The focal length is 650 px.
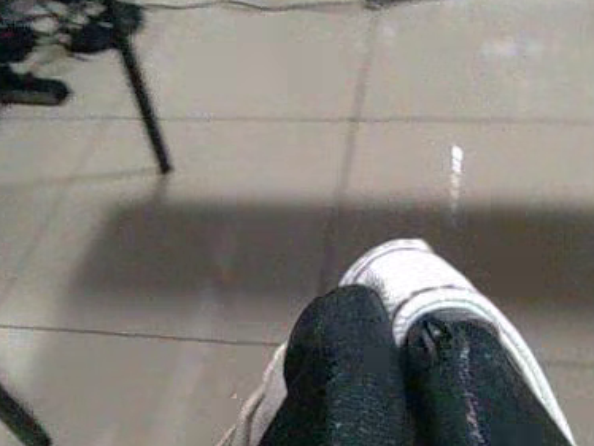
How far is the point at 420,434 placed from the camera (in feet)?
0.218

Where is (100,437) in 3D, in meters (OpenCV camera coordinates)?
(-0.276, 0.302, 0.906)

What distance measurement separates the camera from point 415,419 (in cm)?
6.9

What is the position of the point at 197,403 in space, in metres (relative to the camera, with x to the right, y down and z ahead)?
(-0.142, 0.259, 0.918)

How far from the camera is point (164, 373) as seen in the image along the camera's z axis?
3.136ft

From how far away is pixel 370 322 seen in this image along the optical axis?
78mm

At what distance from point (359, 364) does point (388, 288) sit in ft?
0.098

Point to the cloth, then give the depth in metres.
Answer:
(428, 305), 0.085 metres

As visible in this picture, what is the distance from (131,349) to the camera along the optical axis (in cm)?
98.6

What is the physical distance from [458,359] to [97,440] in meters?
0.931

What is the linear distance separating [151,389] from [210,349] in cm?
10.1

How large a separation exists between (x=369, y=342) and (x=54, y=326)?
106.0 centimetres

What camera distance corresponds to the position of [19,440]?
2.898 feet

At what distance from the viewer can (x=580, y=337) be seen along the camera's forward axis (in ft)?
2.808

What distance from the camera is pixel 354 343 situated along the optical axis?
73 mm
